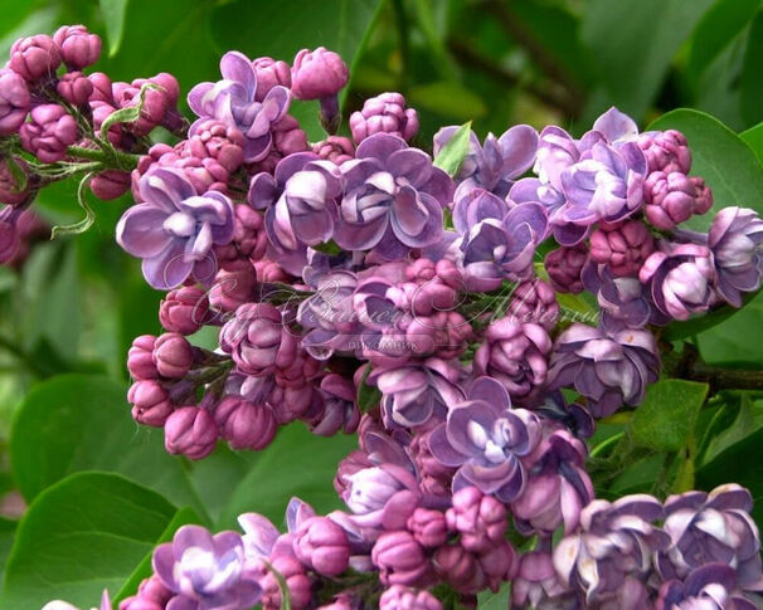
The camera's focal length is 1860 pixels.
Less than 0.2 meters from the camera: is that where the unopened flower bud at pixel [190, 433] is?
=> no
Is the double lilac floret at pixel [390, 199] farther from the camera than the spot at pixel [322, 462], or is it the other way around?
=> spot at pixel [322, 462]
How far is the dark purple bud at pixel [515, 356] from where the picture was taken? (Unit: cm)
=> 33.8
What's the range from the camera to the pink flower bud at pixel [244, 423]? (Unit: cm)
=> 36.1
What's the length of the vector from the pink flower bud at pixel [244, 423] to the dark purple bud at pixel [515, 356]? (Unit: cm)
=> 5.7
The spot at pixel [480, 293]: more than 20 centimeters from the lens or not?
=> yes
